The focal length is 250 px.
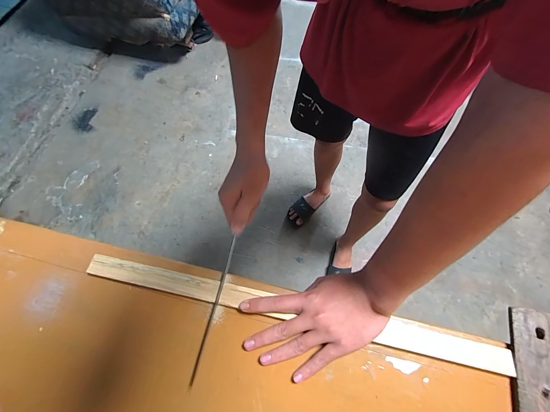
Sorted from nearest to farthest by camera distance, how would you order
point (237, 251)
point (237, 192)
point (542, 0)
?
point (542, 0), point (237, 192), point (237, 251)

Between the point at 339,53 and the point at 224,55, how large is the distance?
143.2 centimetres

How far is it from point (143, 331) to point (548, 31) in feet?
1.63

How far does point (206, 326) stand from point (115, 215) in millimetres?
1195

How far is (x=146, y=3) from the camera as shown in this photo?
1.29 meters

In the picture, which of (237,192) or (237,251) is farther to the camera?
(237,251)

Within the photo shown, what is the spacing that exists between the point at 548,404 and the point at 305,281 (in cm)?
87.0

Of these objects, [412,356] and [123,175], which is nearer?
[412,356]

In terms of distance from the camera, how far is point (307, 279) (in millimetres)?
1145

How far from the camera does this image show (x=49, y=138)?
1.51 meters

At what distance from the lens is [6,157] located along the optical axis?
1.45 m

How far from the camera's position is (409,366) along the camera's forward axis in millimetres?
331

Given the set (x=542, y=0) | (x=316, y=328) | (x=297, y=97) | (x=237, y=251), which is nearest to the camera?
(x=542, y=0)

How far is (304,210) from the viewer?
124.6cm

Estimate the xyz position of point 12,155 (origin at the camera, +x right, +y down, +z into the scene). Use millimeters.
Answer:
(-1502, -288, 1459)

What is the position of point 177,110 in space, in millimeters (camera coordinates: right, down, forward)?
(-594, -584, 1549)

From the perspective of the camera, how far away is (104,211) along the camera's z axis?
4.305 feet

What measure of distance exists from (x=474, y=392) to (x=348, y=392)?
0.521 ft

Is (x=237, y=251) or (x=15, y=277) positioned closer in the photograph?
(x=15, y=277)

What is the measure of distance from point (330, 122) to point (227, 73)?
1206 millimetres

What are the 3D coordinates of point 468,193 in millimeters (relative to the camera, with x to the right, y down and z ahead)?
(138, -9, 182)

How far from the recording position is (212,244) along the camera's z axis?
1.21 m

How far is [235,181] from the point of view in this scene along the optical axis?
15.57 inches
